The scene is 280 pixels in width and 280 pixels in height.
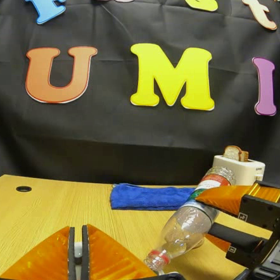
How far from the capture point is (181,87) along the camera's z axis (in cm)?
77.0

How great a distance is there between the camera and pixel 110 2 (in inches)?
30.04

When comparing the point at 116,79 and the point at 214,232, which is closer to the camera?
the point at 214,232

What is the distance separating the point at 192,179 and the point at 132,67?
0.555m

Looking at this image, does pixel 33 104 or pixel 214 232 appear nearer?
pixel 214 232

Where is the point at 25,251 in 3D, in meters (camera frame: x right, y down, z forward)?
(-0.181, 0.221, 0.256)

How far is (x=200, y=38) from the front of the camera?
78.5 centimetres

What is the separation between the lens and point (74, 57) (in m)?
0.754

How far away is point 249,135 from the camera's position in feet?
2.628

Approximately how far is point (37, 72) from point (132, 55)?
0.402m

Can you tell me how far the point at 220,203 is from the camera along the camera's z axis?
0.186m

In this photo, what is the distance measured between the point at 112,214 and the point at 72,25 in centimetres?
89.6

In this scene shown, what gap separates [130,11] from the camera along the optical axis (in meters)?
0.764

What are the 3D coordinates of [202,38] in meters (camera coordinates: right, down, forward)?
(0.322, -0.508, 0.786)

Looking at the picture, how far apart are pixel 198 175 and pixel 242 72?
55.5cm

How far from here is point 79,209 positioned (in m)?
0.486

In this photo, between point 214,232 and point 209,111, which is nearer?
point 214,232

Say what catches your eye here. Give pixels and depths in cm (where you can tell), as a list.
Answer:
- folded blue cloth [149,196]: 59.3 cm
- tilted bottle [187,223]
- white toaster [239,166]: 60.0 cm
